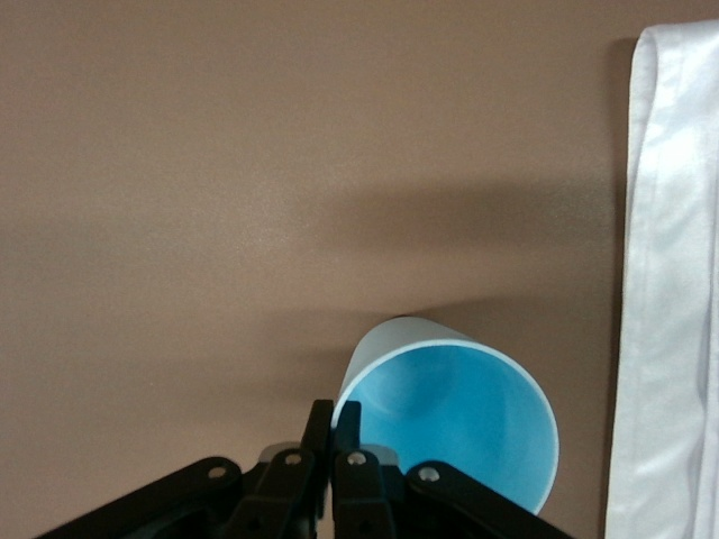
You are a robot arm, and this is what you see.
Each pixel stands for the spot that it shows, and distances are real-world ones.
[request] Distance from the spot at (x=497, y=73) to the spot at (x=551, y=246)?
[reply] The direct distance between the spot at (x=551, y=246) and the spot at (x=497, y=73) works out to 8.6 cm.
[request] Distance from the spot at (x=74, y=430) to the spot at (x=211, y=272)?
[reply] The direct distance between the spot at (x=211, y=272) and the spot at (x=74, y=430) works out to 12.0 cm.
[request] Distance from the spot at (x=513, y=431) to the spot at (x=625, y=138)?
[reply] The direct distance between the spot at (x=625, y=138) and the spot at (x=513, y=431) works out to 14.5 cm.
